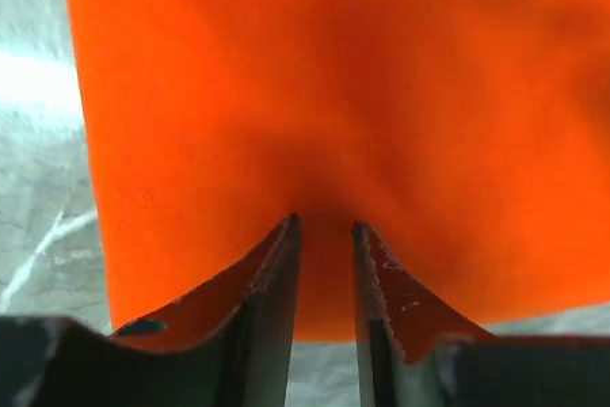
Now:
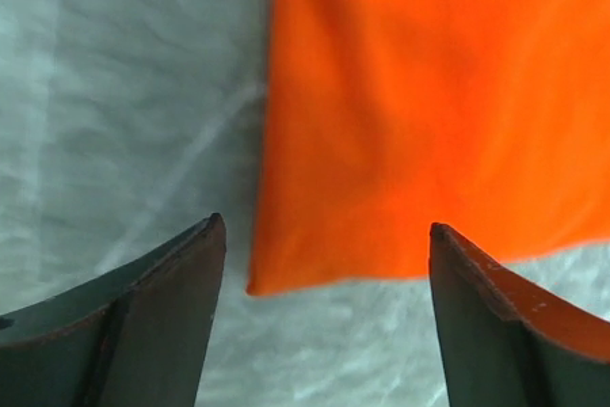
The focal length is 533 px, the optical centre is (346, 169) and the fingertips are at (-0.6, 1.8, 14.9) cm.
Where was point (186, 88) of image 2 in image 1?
out of view
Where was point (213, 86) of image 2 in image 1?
[12, 226]
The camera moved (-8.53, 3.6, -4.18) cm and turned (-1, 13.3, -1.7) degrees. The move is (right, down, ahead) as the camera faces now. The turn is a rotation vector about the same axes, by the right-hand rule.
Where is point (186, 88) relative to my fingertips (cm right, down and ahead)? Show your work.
Match in image 1: out of view, so can't triangulate
Estimated depth ~ 16.1 cm
Right of the camera = (x - centre x) * depth / focal length = (186 - 346) * 16.1 / 533 = -4.8 cm
Down from the camera = (y - centre y) * depth / focal length = (88 - 169) * 16.1 / 533 = -2.4 cm
From the fingertips = (right, down, depth) - fingertips = (-4.8, -2.4, 16.1) - (-0.6, 1.8, 14.9) = (-4.2, -4.2, 1.2) cm
Is that point where the fingertips would close? no
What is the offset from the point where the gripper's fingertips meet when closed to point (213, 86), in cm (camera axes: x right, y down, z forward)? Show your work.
Match in image 1: (12, 226)
Lens distortion: small
Without the rotation = (12, 226) rotated by (1, -13.3, 1.7) degrees = (-195, 213)
Disparity in x = -195 - 213 = -408 px
Pixels from centre = -195 - 346 = -541 px
Depth = (focal length * move right - pixels from centre * move ahead) / disparity = (533 * (-8.53) - (-541) * (-4.18)) / (-408) = (-4546.49 - 2261.38) / (-408) = -6807.87 / (-408) = 16.7 cm
Right of the camera = (x - centre x) * depth / focal length = (213 - 346) * 16.7 / 533 = -4.2 cm
Down from the camera = (y - centre y) * depth / focal length = (86 - 169) * 16.7 / 533 = -2.6 cm
From the fingertips = (right, down, depth) - fingertips = (-4.2, -2.6, 16.7) - (-0.6, 1.8, 14.9) = (-3.6, -4.4, 1.8) cm
Is that point where the fingertips would close? no
